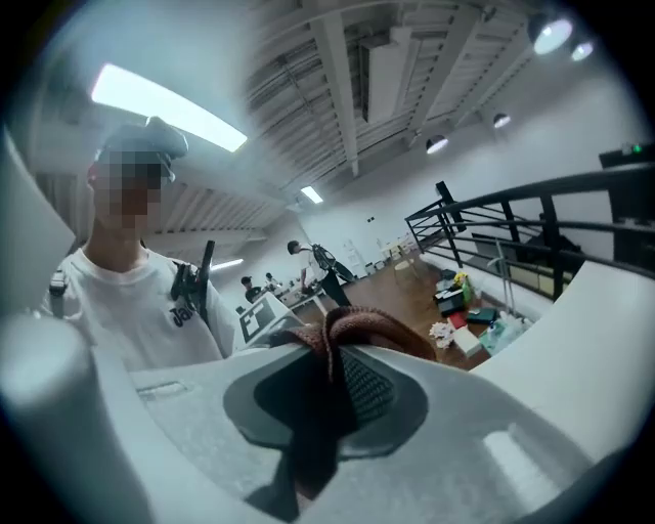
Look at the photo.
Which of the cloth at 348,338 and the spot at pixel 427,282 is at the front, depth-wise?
cloth at 348,338
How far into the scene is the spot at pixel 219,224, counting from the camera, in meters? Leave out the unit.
3.10
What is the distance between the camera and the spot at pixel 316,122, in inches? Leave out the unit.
74
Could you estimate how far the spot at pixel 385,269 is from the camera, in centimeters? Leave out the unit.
415
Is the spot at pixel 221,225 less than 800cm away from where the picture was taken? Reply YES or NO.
YES
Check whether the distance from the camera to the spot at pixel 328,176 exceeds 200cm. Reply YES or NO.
YES
